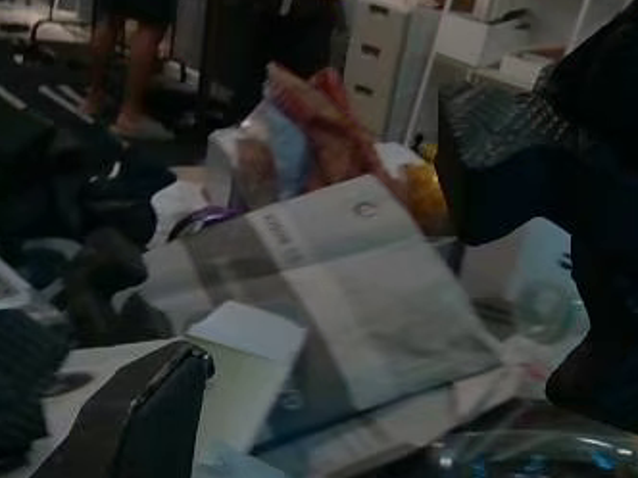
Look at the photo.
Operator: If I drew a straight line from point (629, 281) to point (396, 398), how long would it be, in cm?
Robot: 18.5 cm
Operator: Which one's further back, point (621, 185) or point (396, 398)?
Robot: point (396, 398)
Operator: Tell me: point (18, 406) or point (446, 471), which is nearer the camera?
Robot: point (18, 406)
